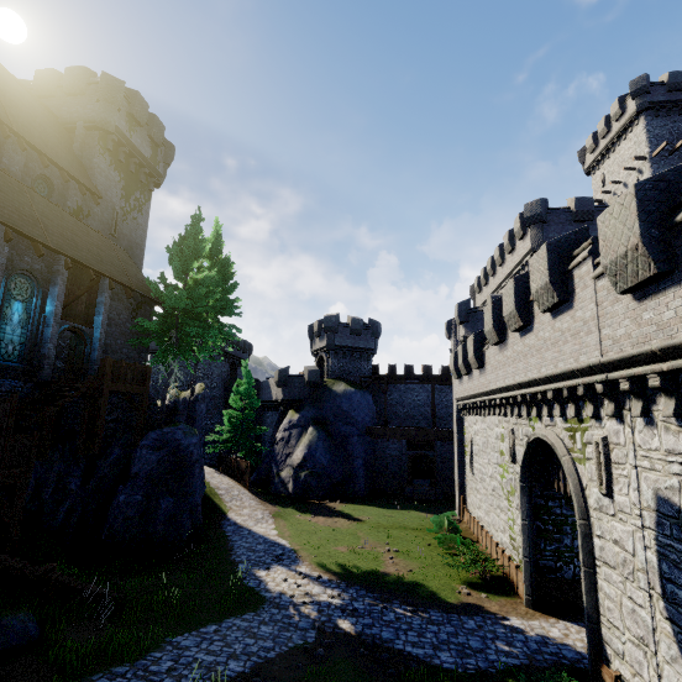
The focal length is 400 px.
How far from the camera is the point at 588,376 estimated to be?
10495mm

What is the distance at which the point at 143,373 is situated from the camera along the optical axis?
19.6m

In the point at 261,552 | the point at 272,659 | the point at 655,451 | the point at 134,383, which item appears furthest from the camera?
the point at 261,552

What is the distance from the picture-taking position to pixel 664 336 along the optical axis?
757 cm

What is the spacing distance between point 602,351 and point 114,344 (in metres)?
22.8

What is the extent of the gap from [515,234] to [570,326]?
25.4 m

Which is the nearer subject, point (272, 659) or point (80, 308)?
point (272, 659)

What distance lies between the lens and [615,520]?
32.4ft

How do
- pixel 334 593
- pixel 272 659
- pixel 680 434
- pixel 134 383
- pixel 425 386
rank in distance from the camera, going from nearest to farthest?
pixel 680 434
pixel 272 659
pixel 334 593
pixel 134 383
pixel 425 386

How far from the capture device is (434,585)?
670 inches

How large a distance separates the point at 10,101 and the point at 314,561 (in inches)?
1101

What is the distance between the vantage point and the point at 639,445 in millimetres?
9063

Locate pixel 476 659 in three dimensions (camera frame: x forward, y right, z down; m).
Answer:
(11.87, 4.01, 9.47)

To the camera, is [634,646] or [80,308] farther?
[80,308]

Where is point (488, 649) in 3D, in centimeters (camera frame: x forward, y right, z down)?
(1242, 457, 959)

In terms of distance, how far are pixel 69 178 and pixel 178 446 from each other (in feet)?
54.8

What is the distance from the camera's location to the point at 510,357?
16425mm

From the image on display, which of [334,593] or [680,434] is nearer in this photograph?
[680,434]

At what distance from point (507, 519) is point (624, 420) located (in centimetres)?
1104

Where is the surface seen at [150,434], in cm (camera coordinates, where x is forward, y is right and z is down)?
(1925, -944, 461)

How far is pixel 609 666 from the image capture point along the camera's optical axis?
398 inches

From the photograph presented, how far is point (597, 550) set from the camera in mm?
10713

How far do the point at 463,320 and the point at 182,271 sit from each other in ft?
80.7
